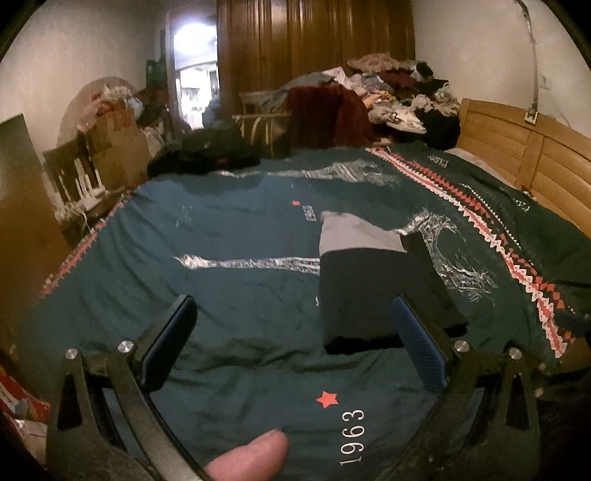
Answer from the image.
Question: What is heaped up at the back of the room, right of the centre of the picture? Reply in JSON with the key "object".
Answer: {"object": "pile of clothes"}

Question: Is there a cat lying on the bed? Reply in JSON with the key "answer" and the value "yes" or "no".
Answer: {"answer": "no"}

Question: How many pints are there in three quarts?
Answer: 6 pints

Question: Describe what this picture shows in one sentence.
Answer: A gripper is held over a bed with a dark patterned cover and a folded dark garment on it, in a room with a large pile of clothes at the back.

Question: Given the point at 304,88 and the point at 440,310, return the one farther from the camera.
Answer: The point at 304,88

Question: The point at 336,140 is it farther from camera than the folded black garment at 373,292? Yes or no?
Answer: Yes

Question: depth of the dark green bedspread at 229,237
Answer: 0.546m

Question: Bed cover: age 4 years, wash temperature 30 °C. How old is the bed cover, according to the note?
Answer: 4 years

